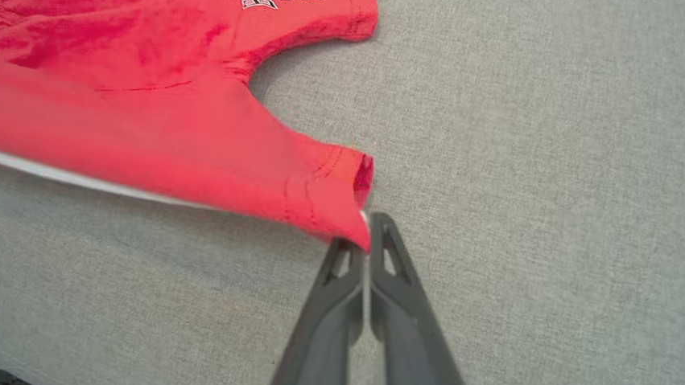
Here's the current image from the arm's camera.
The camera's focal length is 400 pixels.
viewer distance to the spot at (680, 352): 20.5 cm.
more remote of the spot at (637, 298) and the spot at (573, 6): The spot at (573, 6).
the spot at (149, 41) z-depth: 28.8 cm.
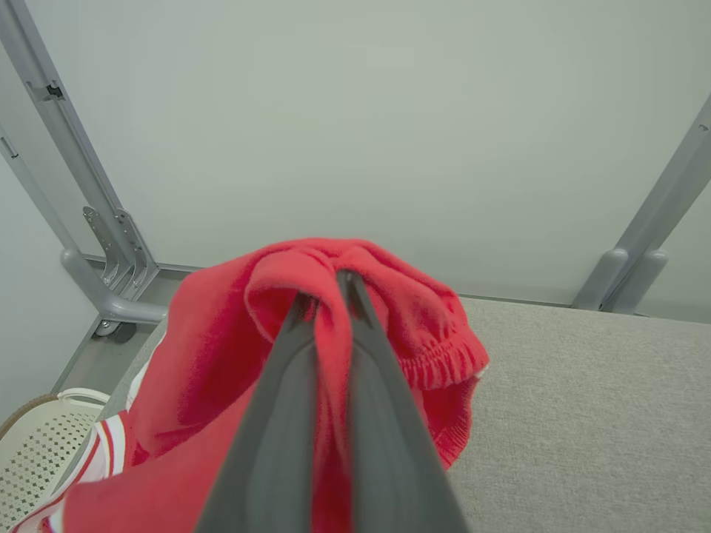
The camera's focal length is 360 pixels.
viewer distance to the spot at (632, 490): 27.4 cm.
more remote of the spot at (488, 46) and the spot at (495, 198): The spot at (495, 198).
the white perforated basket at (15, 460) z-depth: 48.8 cm.
